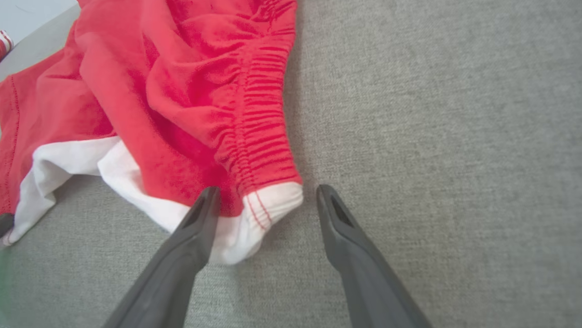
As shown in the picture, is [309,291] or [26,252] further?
[26,252]

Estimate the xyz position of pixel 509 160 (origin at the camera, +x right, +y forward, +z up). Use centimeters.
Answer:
(7.5, 8.9, 0.1)

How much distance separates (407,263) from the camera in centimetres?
8.7

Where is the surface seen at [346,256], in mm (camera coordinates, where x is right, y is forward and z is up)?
(17, 76, -28)

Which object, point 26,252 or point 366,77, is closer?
point 366,77

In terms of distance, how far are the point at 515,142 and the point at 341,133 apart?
0.198ft

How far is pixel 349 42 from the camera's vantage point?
0.129 metres

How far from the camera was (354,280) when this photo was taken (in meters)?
0.070

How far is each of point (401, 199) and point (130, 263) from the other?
0.134 m

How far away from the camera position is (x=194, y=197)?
0.117 m

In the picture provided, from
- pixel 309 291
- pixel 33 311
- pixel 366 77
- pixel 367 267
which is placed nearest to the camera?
pixel 367 267

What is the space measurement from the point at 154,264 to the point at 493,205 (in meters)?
0.109

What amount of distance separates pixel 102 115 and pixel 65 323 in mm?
128

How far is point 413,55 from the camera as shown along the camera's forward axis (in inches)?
4.53

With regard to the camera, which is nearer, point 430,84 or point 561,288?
point 561,288

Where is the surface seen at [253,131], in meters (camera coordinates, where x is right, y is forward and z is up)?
(-0.017, 0.113, 0.014)

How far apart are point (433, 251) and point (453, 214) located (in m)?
0.015

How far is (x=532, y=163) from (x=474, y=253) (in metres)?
0.036

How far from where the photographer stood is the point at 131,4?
18.0 centimetres

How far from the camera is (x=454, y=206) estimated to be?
0.090 m

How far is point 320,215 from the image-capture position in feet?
0.320

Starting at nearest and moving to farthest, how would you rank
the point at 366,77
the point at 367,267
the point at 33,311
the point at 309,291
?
the point at 367,267, the point at 309,291, the point at 366,77, the point at 33,311

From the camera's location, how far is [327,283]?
0.095m
